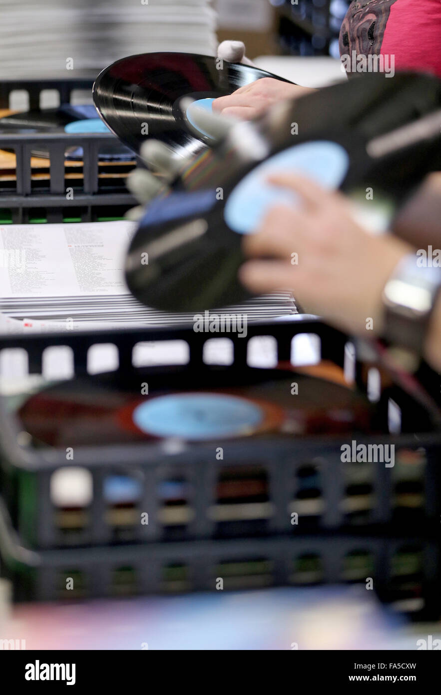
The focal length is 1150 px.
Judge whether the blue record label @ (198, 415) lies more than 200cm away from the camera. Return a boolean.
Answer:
false
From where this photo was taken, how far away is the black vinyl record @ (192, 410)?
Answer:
The black vinyl record @ (192, 410) sits about 95.3cm away.
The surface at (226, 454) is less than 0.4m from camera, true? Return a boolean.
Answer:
false
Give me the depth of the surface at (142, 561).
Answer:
Maybe 86.3cm.
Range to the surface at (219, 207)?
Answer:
The depth is 87.9cm.
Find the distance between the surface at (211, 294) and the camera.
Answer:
Depth: 92.0cm.
